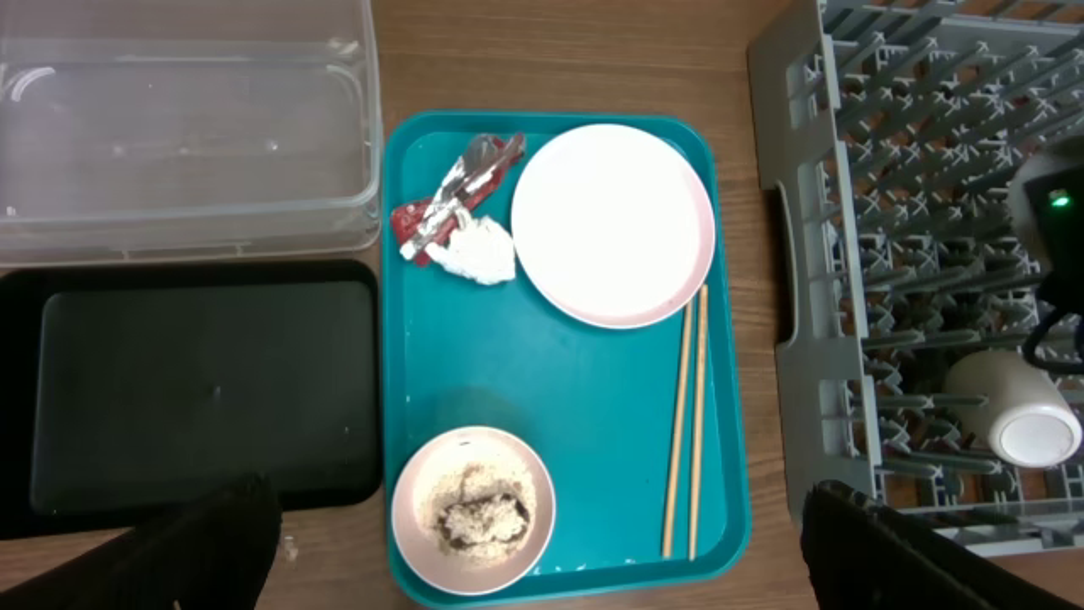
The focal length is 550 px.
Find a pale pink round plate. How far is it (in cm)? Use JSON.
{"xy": [612, 204], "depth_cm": 50.5}
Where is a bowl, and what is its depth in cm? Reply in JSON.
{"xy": [476, 443], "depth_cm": 43.1}
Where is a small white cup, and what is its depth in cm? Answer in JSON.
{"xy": [1025, 424], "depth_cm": 42.0}
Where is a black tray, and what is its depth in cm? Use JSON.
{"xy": [190, 373], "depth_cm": 43.1}
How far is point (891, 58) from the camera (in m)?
0.557
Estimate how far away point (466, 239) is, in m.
0.455
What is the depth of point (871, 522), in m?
0.077
